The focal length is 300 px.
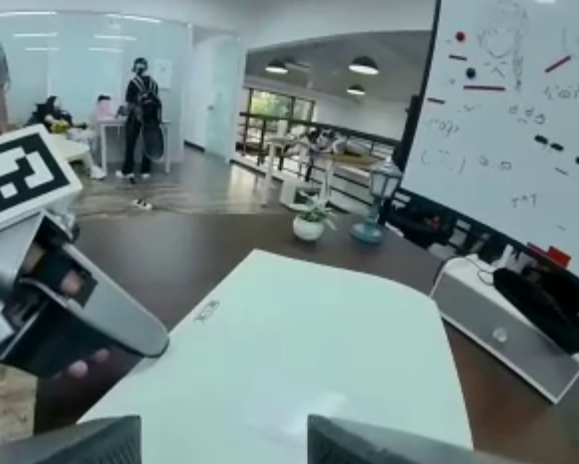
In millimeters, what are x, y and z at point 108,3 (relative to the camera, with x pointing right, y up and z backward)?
(-2437, 3534, -3469)

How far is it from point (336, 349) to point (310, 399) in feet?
0.202

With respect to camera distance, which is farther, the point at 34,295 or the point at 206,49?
the point at 206,49

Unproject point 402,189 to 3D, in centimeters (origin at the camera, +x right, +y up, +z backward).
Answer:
(39.2, 15.1, -106.1)

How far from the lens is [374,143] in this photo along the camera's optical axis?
3.707 m

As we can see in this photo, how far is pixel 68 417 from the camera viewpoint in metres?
0.163

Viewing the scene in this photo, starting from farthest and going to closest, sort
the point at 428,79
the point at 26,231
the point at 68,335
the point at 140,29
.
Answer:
the point at 140,29 → the point at 428,79 → the point at 68,335 → the point at 26,231

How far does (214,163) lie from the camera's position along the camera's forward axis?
5.303 meters

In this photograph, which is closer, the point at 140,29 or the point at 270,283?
the point at 270,283

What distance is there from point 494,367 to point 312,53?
553.5 cm

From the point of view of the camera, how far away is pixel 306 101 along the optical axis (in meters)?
5.221

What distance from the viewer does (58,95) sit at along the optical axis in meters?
3.531

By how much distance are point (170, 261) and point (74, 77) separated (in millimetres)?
4939

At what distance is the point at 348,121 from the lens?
5.085 m

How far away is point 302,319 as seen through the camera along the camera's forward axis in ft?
0.877

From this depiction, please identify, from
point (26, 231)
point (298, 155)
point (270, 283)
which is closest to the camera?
point (26, 231)

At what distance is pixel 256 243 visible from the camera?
55.7 centimetres

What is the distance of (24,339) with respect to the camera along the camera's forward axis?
0.146 m

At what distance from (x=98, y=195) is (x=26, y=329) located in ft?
11.139

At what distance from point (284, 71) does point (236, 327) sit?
18.735 ft

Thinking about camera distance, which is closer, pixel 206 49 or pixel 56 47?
pixel 56 47

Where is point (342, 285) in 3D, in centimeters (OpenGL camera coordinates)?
(6.1, -5.9, -34.6)

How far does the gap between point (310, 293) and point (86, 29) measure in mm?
5264
